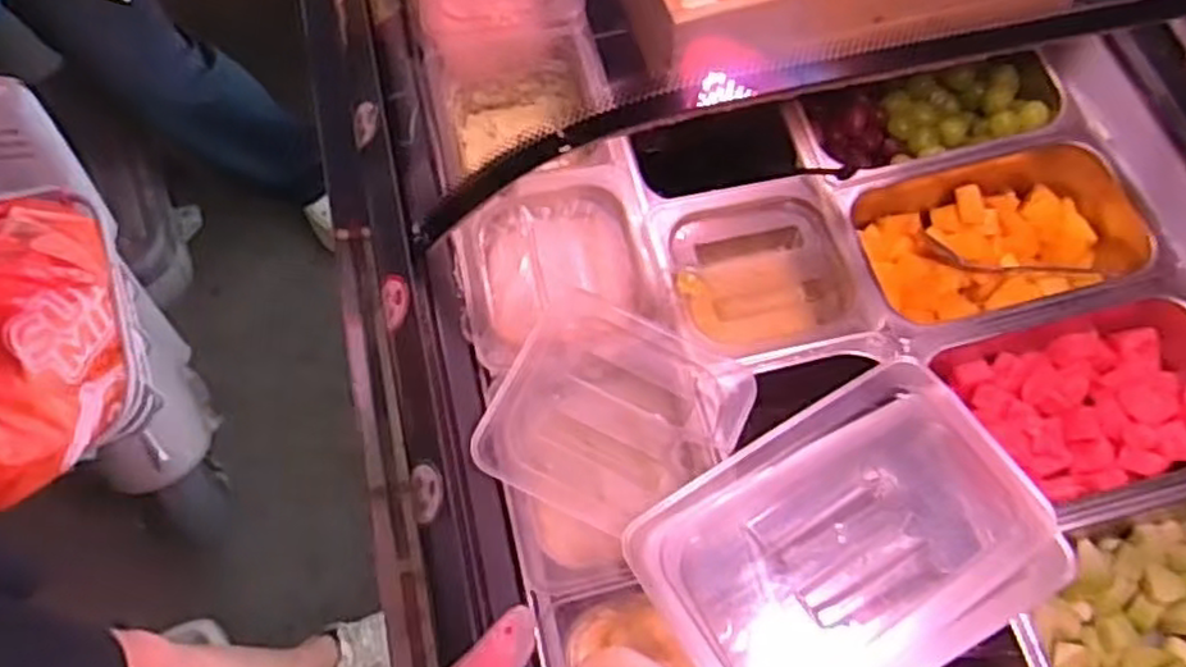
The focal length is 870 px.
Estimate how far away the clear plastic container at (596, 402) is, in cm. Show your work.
Edge pixels: (514, 358), (722, 461)
Physical size ≈ 18.0 cm
Apparent size = sqrt((722 - 514)^2 + (461 - 358)^2) = 232 px
Depth = focal length * physical size / apparent size = 870 * 18.0 / 232 = 67.5 cm
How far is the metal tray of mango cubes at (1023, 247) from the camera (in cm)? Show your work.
Edge pixels: (868, 270), (1134, 198)
Physical size ≈ 24.5 cm
Apparent size = sqrt((1134 - 868)^2 + (270 - 198)^2) = 276 px
Depth = focal length * physical size / apparent size = 870 * 24.5 / 276 = 77.2 cm
